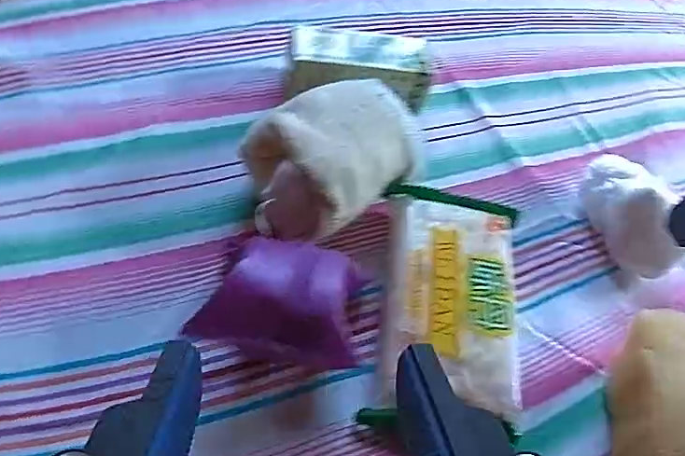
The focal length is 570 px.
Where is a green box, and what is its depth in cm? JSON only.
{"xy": [362, 62], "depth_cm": 27.3}
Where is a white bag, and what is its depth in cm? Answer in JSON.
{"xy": [627, 219], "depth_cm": 23.9}
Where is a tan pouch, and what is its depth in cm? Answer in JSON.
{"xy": [678, 412], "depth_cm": 16.0}
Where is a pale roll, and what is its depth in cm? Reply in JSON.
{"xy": [332, 154], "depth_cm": 21.4}
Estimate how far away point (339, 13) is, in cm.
35.0
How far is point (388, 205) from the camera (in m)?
0.256
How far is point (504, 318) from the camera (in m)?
0.199
